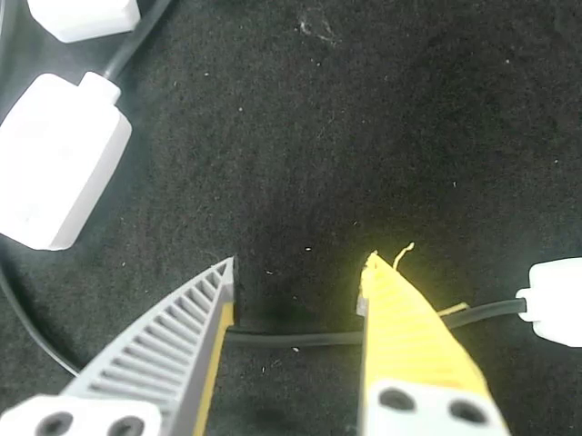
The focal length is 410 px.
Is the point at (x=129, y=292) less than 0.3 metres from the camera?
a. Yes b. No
a
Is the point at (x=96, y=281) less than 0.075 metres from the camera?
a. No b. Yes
a
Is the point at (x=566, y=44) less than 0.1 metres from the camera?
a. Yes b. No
b
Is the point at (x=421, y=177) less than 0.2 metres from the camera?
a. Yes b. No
a
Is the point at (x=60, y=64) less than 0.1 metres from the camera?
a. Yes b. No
b
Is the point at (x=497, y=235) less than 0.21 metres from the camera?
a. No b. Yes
b
